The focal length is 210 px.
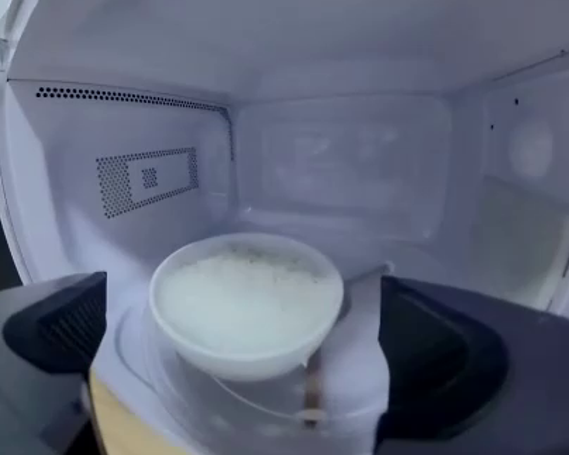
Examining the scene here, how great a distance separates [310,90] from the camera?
0.788 ft

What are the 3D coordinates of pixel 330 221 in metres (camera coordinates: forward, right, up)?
(0.307, 0.064, 0.007)

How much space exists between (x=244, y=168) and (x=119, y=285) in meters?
0.24

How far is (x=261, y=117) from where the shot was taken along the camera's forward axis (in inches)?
11.23

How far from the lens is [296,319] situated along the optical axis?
9.4cm

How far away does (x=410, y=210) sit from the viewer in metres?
0.27

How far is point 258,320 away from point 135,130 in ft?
0.63

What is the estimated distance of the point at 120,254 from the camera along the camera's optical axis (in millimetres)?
164

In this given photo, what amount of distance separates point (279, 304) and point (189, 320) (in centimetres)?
4.1

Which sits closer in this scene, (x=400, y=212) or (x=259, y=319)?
(x=259, y=319)

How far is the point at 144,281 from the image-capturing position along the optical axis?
17.5 centimetres

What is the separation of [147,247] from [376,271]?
235 mm

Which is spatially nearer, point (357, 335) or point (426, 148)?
point (357, 335)

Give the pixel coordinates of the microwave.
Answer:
[345, 26]

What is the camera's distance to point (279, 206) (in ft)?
1.06

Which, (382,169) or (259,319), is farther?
(382,169)

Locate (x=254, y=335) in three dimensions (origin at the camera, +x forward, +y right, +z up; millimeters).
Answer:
(85, -11, -44)

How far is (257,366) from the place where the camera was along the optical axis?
0.08 metres

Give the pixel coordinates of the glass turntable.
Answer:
(252, 428)
